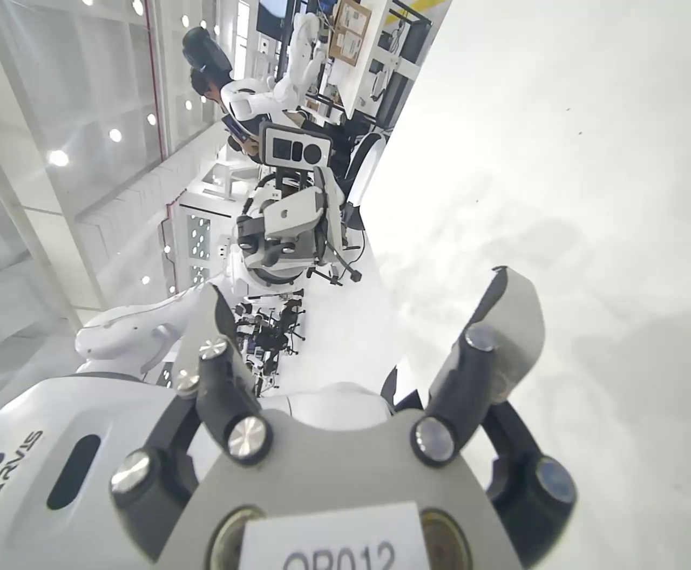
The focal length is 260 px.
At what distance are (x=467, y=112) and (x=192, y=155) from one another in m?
5.96

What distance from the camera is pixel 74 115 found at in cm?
296.4

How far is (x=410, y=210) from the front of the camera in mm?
386

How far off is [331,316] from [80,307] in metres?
3.83

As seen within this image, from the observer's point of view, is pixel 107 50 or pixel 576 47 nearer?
pixel 576 47

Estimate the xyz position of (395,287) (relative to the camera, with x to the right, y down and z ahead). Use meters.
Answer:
(0.070, 0.025, 0.379)

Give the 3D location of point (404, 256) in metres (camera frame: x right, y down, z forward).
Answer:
(0.082, -0.024, 0.377)

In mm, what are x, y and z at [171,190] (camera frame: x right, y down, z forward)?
(-3436, -1545, 4562)

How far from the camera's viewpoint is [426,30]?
6.145ft

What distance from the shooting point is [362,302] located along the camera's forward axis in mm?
2255

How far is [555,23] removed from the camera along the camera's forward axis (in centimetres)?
21.5

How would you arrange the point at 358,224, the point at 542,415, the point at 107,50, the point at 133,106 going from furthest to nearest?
the point at 133,106 → the point at 107,50 → the point at 358,224 → the point at 542,415

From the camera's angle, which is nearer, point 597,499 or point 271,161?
point 597,499

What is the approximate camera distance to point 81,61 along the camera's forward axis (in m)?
2.89

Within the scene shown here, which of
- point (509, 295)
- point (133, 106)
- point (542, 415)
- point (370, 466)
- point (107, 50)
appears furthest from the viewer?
point (133, 106)

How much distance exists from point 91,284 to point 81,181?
1.42 meters

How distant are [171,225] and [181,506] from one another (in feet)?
20.48

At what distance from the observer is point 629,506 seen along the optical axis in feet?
0.41

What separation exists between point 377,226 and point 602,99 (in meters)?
0.34

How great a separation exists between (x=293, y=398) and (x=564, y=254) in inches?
19.01

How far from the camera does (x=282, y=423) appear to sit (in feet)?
0.20

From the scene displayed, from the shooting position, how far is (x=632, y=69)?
15.8cm

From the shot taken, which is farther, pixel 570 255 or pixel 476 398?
pixel 570 255
